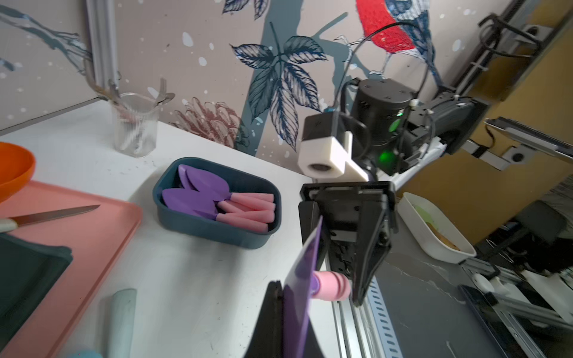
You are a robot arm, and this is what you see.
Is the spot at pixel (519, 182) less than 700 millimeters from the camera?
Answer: No.
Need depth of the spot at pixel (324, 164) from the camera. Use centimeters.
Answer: 16.7 centimeters.
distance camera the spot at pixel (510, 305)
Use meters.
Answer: 0.567 meters.
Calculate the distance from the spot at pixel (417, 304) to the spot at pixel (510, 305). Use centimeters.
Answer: 35.1 centimeters.
